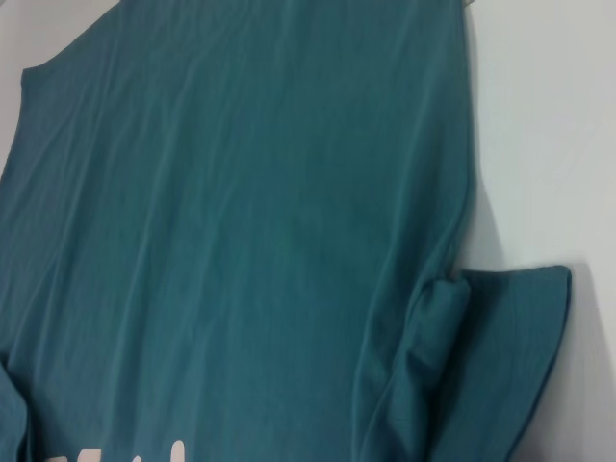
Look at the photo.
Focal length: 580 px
What is the depth value of the point at (121, 88) in cm? Round it. Answer in JSON.
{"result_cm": 54}
In this image, is the point at (555, 194) over 50 centimetres away from the camera? Answer in JSON.
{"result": false}
Camera distance of the point at (579, 211) in cm? Round it. Answer in JSON.
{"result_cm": 22}
camera to the point at (565, 23) distance pls
(in cm) Round it. Answer in JSON.
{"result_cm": 26}
closer to camera: the point at (186, 36) or the point at (510, 189)? Answer in JSON.
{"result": "point at (510, 189)"}
Report the depth value at the point at (144, 38). (in cm) Round it. Answer in JSON.
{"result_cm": 55}
